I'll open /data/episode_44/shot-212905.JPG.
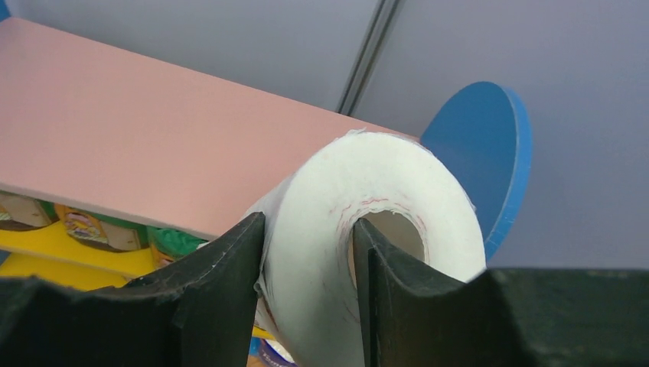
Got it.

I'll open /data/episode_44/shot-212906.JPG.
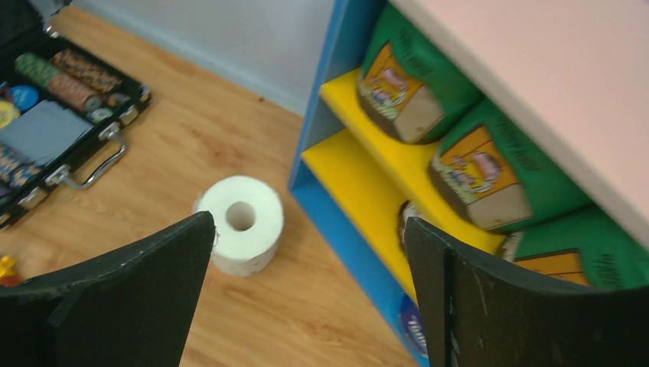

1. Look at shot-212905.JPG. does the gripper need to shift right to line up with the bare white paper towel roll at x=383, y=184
Yes.
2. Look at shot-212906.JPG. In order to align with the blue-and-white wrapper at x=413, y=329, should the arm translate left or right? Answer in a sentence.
The side of the gripper that the blue-and-white wrapper at x=413, y=329 is on is the right.
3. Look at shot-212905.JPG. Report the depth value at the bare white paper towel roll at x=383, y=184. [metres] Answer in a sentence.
The camera's distance to the bare white paper towel roll at x=383, y=184 comes out to 0.144 m.
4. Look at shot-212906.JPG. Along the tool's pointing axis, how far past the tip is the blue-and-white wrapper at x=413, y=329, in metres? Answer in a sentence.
Measured along the approach axis, the fingertips are short of the blue-and-white wrapper at x=413, y=329 by 0.049 m.
